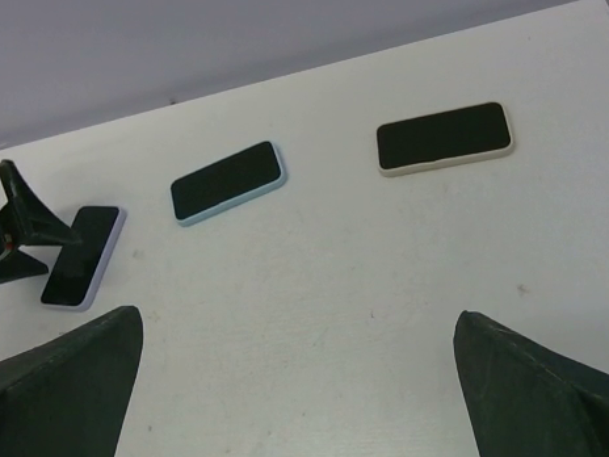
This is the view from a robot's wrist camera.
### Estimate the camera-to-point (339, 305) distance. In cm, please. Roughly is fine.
53cm

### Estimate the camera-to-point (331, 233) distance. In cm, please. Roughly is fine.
58cm

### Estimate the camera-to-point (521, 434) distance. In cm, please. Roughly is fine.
10cm

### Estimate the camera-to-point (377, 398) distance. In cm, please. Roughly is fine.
47cm

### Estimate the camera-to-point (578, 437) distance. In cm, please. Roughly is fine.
8cm

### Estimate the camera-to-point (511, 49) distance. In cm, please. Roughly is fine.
64cm

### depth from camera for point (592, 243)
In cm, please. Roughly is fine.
49cm

